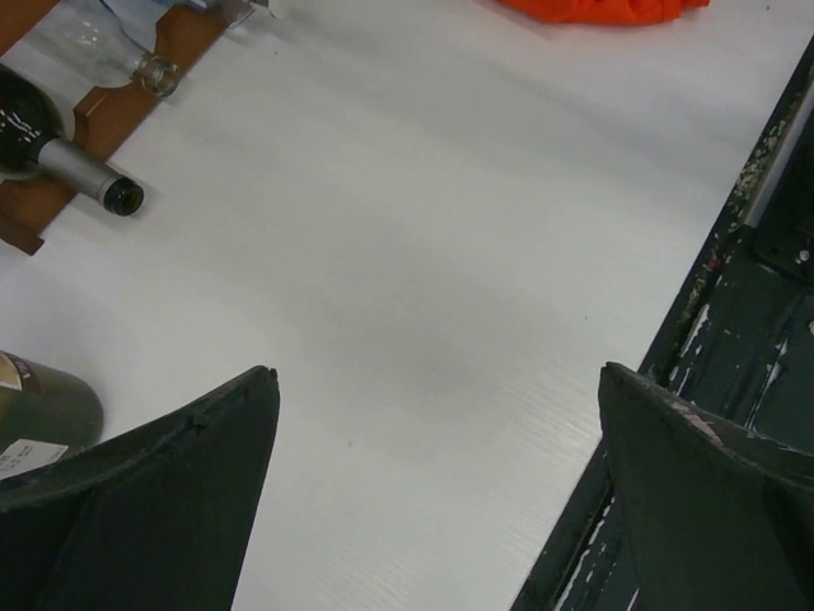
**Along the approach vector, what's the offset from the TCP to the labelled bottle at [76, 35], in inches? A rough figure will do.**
14 in

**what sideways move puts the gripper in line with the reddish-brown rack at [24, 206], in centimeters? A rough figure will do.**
Left by 30 cm

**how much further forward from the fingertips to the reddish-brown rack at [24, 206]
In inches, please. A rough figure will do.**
9 in

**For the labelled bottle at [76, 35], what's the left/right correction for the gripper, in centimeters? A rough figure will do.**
Left by 28 cm

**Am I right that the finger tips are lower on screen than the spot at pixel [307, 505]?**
No

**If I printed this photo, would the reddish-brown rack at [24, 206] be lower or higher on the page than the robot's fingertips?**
Higher

